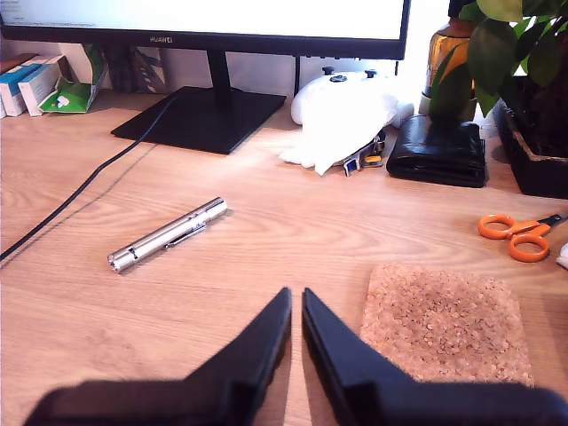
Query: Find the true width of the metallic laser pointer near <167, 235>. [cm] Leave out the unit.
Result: 1.9
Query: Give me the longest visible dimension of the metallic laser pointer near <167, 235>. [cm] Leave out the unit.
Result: 11.2
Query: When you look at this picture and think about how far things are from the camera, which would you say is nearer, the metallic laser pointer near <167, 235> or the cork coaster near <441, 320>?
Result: cork coaster
